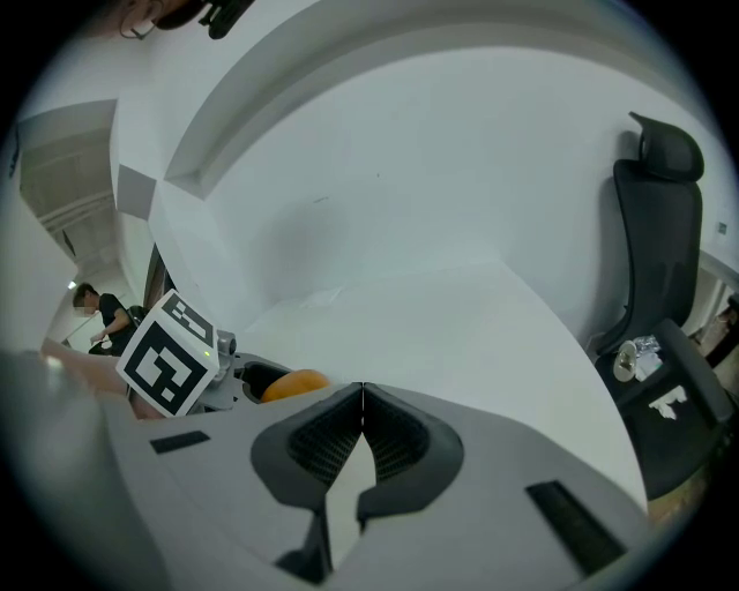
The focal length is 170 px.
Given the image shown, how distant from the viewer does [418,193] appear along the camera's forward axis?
377 millimetres

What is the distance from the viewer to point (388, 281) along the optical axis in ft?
1.661

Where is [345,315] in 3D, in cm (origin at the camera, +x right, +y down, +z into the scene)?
(-5.6, 5.1, 41.9)

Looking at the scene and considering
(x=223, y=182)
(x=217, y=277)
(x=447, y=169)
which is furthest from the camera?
(x=217, y=277)

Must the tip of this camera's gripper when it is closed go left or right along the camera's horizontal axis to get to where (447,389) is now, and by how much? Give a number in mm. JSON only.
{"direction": "right", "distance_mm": 99}

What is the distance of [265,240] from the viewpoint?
1.849 feet

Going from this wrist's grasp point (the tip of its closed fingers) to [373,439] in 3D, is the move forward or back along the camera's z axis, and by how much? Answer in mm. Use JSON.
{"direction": "back", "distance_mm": 20}

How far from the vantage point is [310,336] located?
383 mm

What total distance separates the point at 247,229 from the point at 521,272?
91.6 cm

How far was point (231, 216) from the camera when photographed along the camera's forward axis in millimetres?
550

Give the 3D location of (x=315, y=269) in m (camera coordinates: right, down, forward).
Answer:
(-0.177, -0.085, 0.567)

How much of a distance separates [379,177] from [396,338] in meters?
0.376

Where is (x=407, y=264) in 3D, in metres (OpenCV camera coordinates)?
(0.107, -0.084, 0.478)

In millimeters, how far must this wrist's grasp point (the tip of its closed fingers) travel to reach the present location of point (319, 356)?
232

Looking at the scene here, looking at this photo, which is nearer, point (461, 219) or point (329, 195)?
point (461, 219)

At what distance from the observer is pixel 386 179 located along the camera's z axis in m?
0.379

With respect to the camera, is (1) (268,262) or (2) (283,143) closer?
(2) (283,143)

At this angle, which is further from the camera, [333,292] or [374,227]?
[333,292]

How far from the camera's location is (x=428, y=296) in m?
0.377

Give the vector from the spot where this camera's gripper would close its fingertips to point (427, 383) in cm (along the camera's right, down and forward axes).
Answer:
(8.0, 5.8, 9.1)

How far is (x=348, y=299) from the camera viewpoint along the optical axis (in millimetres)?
490

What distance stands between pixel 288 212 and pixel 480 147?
55.1cm

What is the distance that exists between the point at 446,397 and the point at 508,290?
25.8 cm

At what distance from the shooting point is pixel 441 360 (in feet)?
0.722

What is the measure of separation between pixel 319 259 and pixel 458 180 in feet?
1.474

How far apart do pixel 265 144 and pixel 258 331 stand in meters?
0.585

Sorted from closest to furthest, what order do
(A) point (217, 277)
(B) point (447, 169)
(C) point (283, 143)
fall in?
(B) point (447, 169), (C) point (283, 143), (A) point (217, 277)
